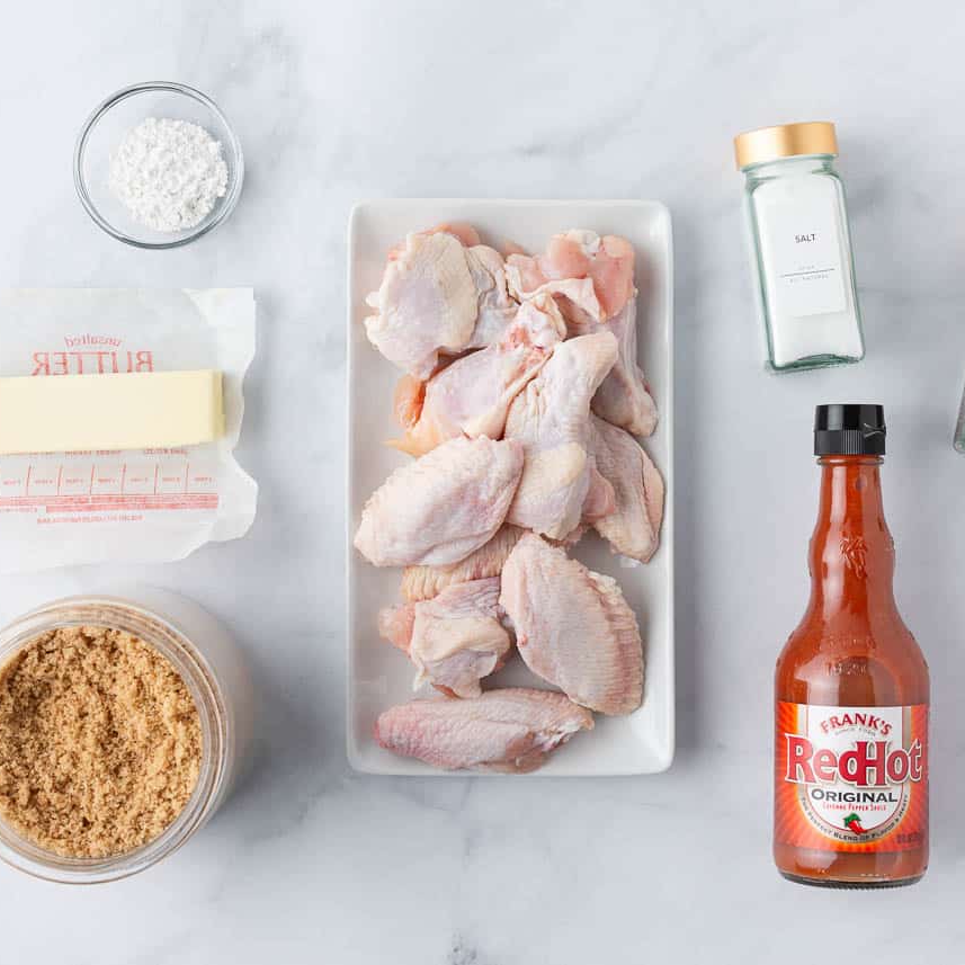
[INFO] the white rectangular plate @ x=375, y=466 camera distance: 0.71 meters
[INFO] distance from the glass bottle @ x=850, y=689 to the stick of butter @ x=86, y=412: 0.36 meters
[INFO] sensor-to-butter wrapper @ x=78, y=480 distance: 0.71 meters
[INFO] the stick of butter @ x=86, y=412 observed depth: 0.71 meters
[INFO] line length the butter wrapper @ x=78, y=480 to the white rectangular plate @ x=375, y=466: 0.14 meters
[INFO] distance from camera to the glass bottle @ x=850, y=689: 0.66 meters
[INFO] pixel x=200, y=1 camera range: 0.73 meters
